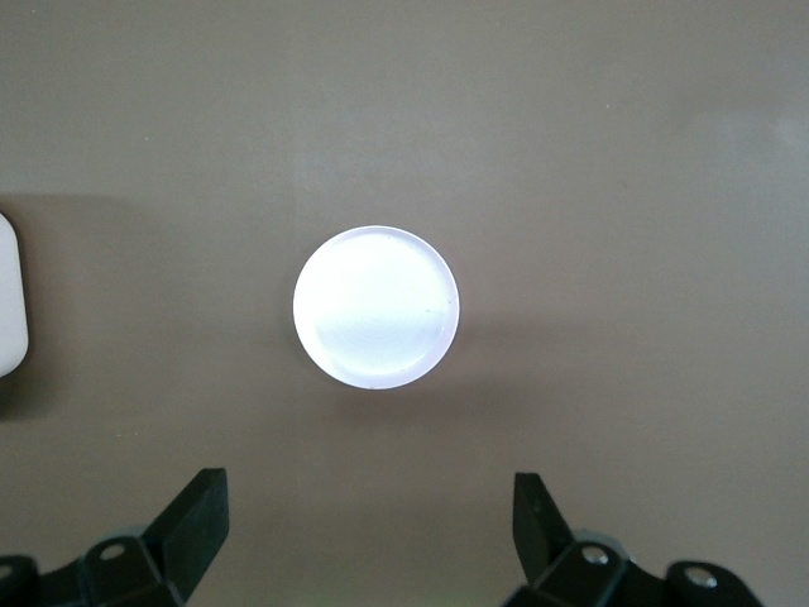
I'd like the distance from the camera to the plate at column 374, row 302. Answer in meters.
Approximately 0.564 meters.

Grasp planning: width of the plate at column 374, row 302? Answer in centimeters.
Approximately 18.5 centimeters.

